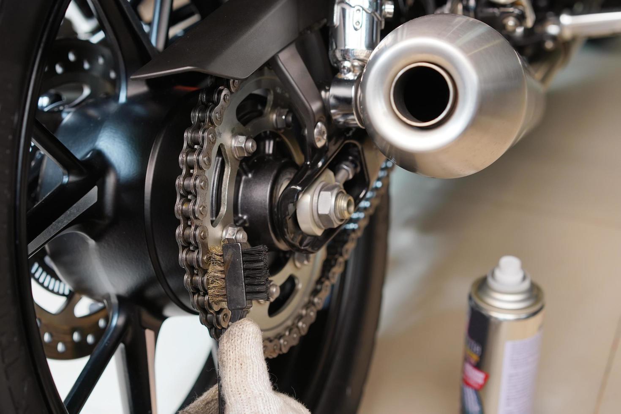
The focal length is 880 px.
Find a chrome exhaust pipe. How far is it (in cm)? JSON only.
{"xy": [446, 96], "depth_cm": 56.7}
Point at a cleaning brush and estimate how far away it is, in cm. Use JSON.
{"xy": [238, 275], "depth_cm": 58.5}
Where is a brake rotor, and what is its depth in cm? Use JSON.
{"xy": [56, 103], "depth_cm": 75.3}
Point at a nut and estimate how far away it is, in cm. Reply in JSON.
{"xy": [333, 206], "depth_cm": 63.8}
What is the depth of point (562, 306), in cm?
94.3
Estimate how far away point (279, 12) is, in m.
0.608
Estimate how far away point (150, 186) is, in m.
0.599
